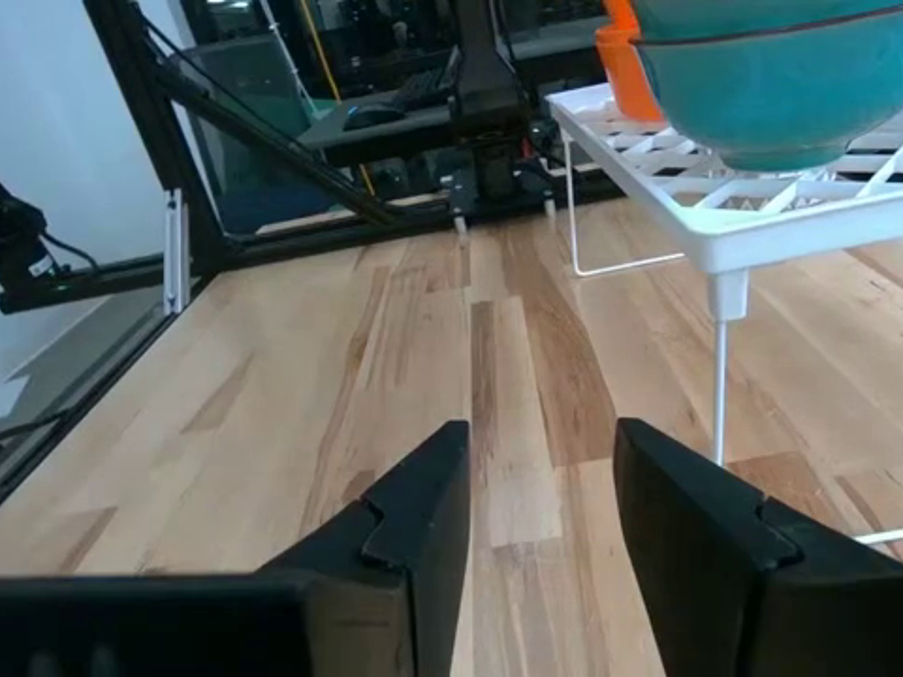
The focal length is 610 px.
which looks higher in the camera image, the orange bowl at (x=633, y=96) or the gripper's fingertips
the orange bowl at (x=633, y=96)
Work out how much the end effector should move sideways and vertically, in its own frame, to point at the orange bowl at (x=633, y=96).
right: 7.8 centimetres and up: 6.5 centimetres
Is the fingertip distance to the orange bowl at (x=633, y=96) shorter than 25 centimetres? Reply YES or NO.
NO
